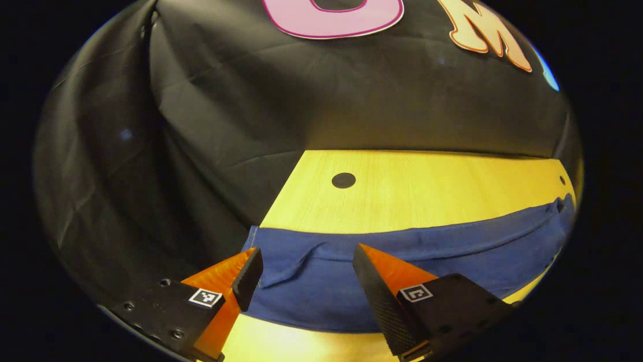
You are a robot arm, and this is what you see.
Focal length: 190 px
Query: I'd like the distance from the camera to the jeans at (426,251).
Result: The jeans at (426,251) sits about 19.5cm away.
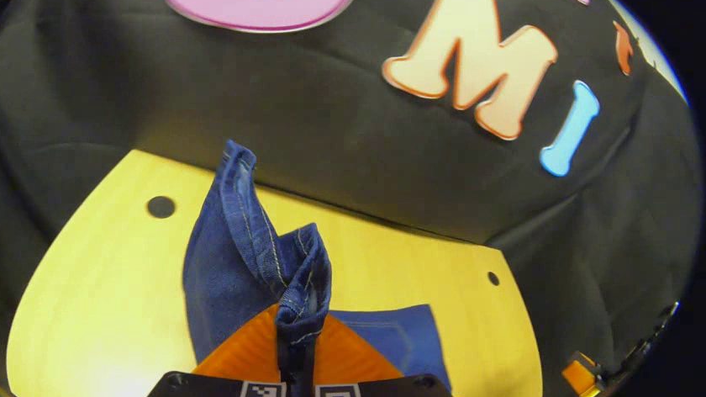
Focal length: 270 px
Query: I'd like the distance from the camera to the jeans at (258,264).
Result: The jeans at (258,264) sits about 14.4cm away.
